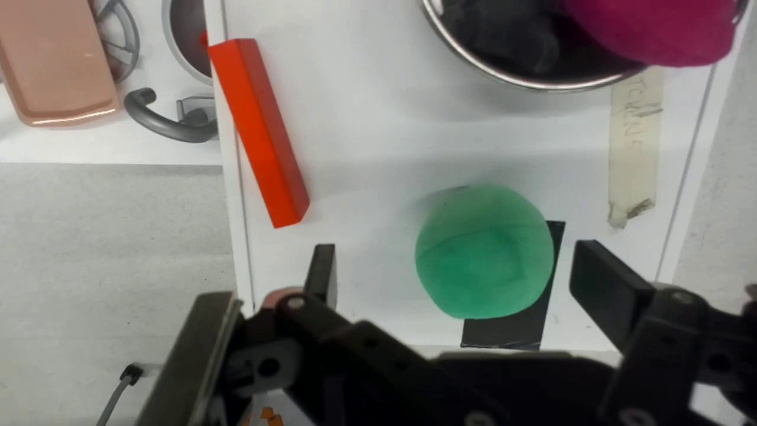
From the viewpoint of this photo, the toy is 7.6 in away.
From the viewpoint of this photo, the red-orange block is 7.9 in away.
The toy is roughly 2.5 in across.
